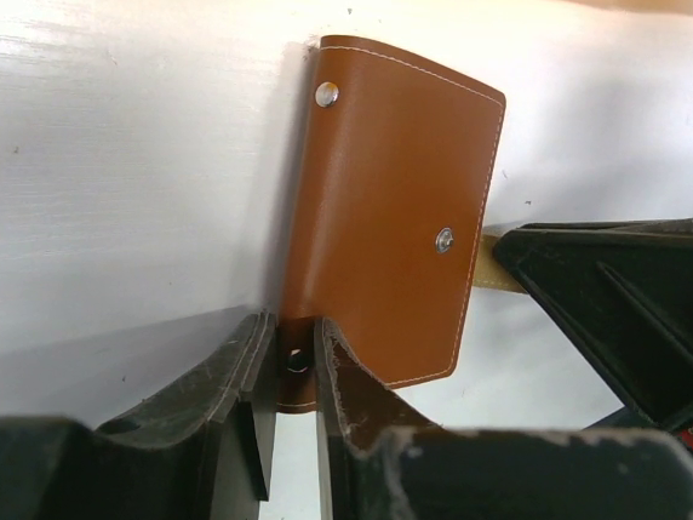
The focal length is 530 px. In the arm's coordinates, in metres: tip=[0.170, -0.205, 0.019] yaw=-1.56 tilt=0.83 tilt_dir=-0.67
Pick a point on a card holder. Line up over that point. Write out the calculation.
Card holder: at (390, 213)
Spot straight below the gripper: (294, 326)
Error right in the picture ~ 0.032 m
Error up in the picture ~ 0.030 m
Picture right, in the arm's axes = (cos(yaw), sin(yaw)) = (cos(-1.56), sin(-1.56)) = (0.011, -1.000)
Picture up, in the arm's axes = (-sin(yaw), cos(yaw)) = (1.000, 0.011)
Move = error right * picture right + error up * picture up = 0.032 * (0.011, -1.000) + 0.030 * (1.000, 0.011) = (0.030, -0.032) m
New position = tip + move = (0.170, -0.205) + (0.030, -0.032) = (0.200, -0.237) m
Distance to move = sqrt(0.030**2 + (-0.032)**2) = 0.044 m
Already lined up (within 0.02 m)? 0.044 >= 0.02, so no
